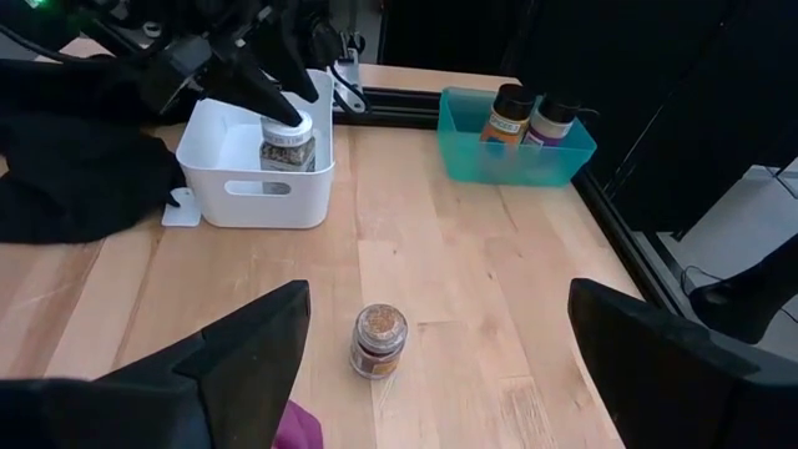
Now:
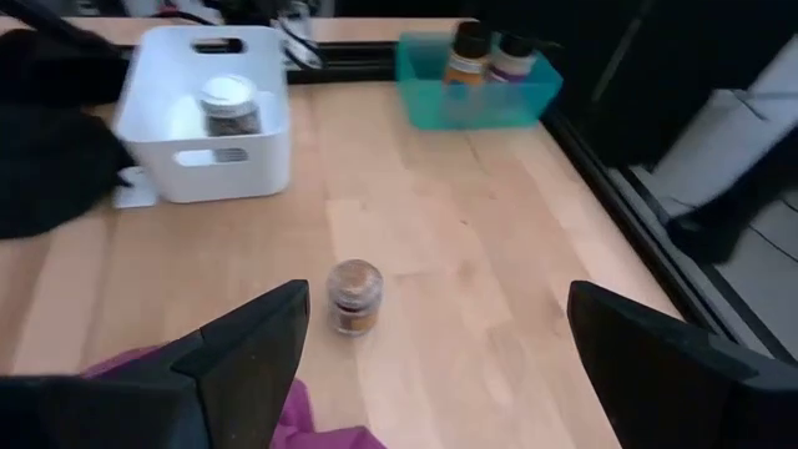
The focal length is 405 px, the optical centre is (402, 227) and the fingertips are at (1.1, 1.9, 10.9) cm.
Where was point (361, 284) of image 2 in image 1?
[387, 329]
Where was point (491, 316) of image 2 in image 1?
[511, 376]
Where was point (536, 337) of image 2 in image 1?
[555, 404]
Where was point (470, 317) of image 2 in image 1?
[490, 375]
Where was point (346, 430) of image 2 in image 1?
out of view
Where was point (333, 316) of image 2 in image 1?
[355, 357]
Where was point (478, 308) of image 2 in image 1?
[498, 367]
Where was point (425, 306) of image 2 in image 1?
[446, 357]
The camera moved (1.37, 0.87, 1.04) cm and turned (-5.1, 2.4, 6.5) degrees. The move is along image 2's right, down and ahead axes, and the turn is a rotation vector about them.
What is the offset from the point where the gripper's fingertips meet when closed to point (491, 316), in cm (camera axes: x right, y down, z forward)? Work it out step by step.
In image 1: (511, 376)
Lens distortion: small
Corrected for the turn = (511, 376) rotated by (5.1, -2.4, -6.5) degrees = (504, 323)
Shift in x = 504 - 491 = 13 px
Pixels from centre = 504 - 402 = 102 px
Depth = (focal length · move right - pixels from centre · move ahead) / shift = (405 · 1.37 - 102 · 1.04) / 13 = (554.85 - 106.08) / 13 = 448.77 / 13 = 34.5 cm
Right of the camera = (x - centre x) · depth / focal length = (491 - 402) · 34.5 / 405 = 7.6 cm
Down from the camera = (y - centre y) · depth / focal length = (316 - 227) · 34.5 / 405 = 7.6 cm
Offset = (right, down, depth) - fingertips = (7.6, 7.6, 34.5) - (1.1, 1.9, 10.9) = (6.5, 5.7, 23.6) cm
Between the fingers? no
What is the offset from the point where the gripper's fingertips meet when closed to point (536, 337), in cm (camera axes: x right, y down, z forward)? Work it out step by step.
In image 1: (555, 404)
Lens distortion: small
Corrected for the turn = (555, 404) rotated by (5.1, -2.4, -6.5) degrees = (548, 344)
Shift in x = 548 - 536 = 12 px
Pixels from centre = 548 - 402 = 146 px
Depth = (focal length · move right - pixels from centre · move ahead) / shift = (405 · 1.37 - 146 · 1.04) / 12 = (554.85 - 151.84) / 12 = 403.01 / 12 = 33.6 cm
Right of the camera = (x - centre x) · depth / focal length = (536 - 402) · 33.6 / 405 = 11.1 cm
Down from the camera = (y - centre y) · depth / focal length = (337 - 227) · 33.6 / 405 = 9.1 cm
Offset = (right, down, depth) - fingertips = (11.1, 9.1, 33.6) - (1.1, 1.9, 10.9) = (10.0, 7.2, 22.7) cm
Between the fingers? no
